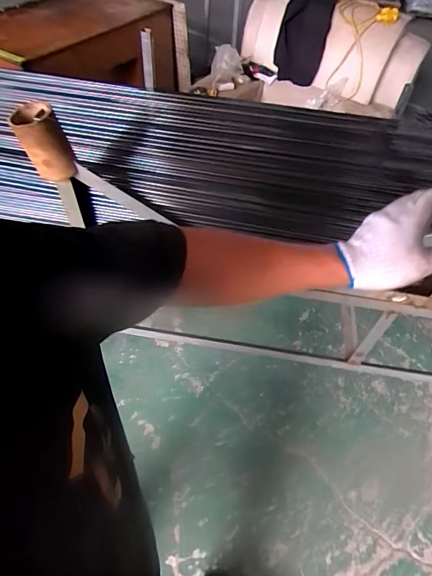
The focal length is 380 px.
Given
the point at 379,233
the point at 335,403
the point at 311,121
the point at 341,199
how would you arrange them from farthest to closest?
the point at 335,403
the point at 311,121
the point at 341,199
the point at 379,233

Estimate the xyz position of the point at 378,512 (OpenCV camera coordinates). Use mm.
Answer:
(608, 836, 1429)

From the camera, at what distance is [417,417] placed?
1679mm

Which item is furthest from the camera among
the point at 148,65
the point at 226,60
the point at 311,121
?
the point at 226,60

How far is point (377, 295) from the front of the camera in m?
1.02

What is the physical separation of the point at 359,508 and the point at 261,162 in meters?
1.30

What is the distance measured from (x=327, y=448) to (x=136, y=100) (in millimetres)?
1495

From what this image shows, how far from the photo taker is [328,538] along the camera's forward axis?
136.3 cm

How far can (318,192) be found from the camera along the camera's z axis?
39.90 inches

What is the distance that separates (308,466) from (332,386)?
14.68 inches

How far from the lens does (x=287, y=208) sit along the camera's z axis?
0.97m

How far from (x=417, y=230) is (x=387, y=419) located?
147.1 centimetres

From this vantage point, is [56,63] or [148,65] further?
[56,63]

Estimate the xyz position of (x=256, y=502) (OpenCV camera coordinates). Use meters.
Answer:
(0.153, 0.800, 1.435)

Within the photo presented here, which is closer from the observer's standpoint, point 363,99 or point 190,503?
point 190,503

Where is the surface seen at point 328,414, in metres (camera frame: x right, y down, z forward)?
(0.490, 0.550, 1.666)

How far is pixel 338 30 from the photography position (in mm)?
1997

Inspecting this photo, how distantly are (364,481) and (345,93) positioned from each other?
79.28 inches

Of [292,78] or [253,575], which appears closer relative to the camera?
[253,575]

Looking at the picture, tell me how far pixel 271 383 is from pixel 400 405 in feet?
1.89

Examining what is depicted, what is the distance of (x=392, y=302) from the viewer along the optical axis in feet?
3.37

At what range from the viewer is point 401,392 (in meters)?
1.73

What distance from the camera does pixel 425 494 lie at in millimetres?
1462
